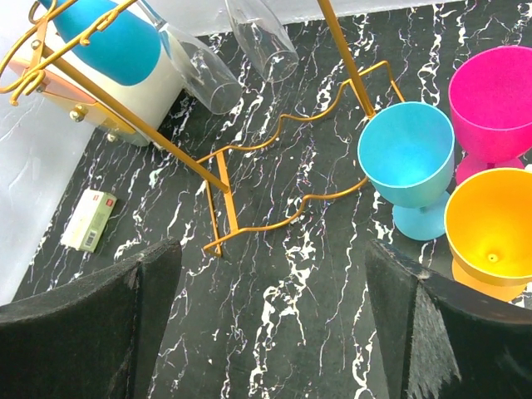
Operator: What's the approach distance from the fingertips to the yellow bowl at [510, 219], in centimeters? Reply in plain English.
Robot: The approach-axis offset between the TCP and the yellow bowl at [510, 219] is 10.7 centimeters.
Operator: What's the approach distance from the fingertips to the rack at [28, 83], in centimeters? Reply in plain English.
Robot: The approach-axis offset between the TCP and the rack at [28, 83] is 17.9 centimeters.
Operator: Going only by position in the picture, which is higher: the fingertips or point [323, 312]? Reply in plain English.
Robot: The fingertips are higher in the picture.
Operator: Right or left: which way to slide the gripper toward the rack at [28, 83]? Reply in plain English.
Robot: To grasp the rack at [28, 83], the jaws have to slide left.
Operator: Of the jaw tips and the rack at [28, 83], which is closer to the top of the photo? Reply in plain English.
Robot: The rack at [28, 83] is nearer the top of the photo than the jaw tips.
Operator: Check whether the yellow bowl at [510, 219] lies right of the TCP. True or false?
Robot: true
